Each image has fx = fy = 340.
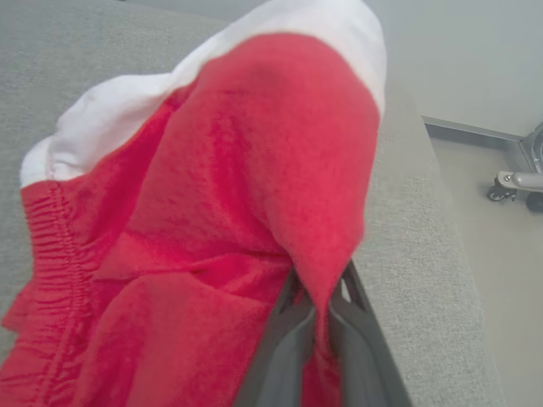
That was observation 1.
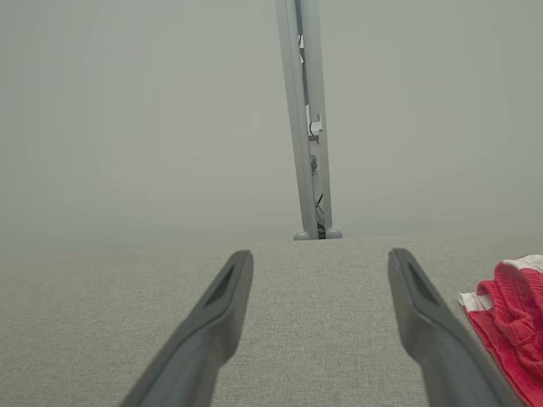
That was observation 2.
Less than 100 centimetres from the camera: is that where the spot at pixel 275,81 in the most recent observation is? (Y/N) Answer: Y
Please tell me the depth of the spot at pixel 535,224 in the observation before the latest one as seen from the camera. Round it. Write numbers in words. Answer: seventy-four centimetres
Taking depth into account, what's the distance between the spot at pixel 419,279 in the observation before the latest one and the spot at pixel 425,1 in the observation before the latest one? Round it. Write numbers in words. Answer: fifty-four centimetres
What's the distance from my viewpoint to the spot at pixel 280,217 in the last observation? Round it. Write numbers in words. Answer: eighty centimetres
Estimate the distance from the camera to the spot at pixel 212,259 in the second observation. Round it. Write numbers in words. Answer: forty-seven centimetres
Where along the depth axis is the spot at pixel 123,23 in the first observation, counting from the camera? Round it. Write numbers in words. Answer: twenty-nine centimetres
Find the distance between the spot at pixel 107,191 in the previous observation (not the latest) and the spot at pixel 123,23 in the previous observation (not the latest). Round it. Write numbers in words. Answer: twenty-two centimetres
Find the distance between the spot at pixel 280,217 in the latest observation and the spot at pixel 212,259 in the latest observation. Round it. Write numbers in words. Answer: thirty-four centimetres
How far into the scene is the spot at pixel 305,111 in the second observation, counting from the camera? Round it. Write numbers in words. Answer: seventy-one centimetres
